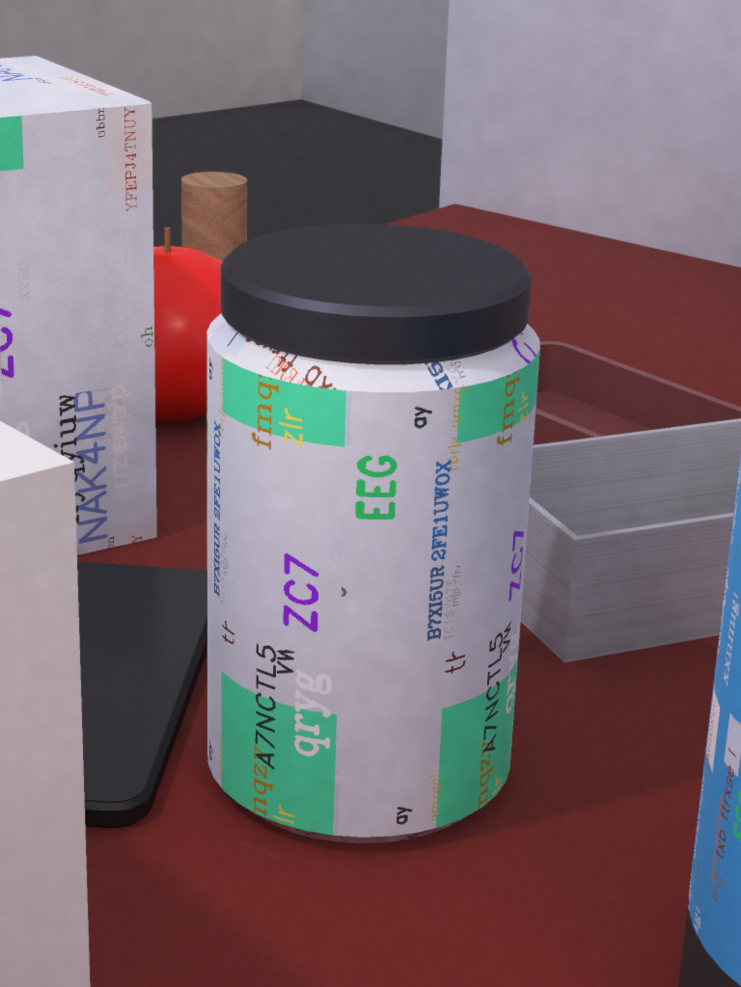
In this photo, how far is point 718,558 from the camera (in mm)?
626

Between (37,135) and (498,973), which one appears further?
(37,135)

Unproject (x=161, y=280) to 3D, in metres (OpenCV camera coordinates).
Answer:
(-0.085, -0.087, 0.770)

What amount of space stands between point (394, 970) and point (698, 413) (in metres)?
0.377

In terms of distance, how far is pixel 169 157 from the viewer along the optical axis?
13.179 ft

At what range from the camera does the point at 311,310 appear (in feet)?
1.502

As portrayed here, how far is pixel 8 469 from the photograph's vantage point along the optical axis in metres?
0.311

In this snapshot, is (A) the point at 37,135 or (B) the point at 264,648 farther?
(A) the point at 37,135

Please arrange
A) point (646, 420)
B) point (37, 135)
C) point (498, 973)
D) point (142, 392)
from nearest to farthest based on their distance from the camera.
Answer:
point (498, 973) → point (37, 135) → point (142, 392) → point (646, 420)

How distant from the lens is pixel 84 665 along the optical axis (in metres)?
0.587

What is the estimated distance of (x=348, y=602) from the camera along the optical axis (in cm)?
48.1

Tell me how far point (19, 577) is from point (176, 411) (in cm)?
47.3

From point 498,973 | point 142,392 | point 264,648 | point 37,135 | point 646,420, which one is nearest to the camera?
point 498,973

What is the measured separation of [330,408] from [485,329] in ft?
0.142

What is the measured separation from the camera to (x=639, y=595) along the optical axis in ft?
2.030

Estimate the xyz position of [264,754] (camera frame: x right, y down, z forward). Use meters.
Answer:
(-0.028, 0.070, 0.508)

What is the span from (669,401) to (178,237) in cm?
271.7

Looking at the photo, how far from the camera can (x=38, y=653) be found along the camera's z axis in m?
0.323

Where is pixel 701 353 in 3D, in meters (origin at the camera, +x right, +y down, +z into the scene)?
(0.160, -0.068, 0.916)

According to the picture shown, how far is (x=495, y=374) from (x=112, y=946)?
17.2cm

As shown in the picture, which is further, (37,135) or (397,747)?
(37,135)

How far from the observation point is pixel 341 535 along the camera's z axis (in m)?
0.474

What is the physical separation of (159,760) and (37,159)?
0.207 m
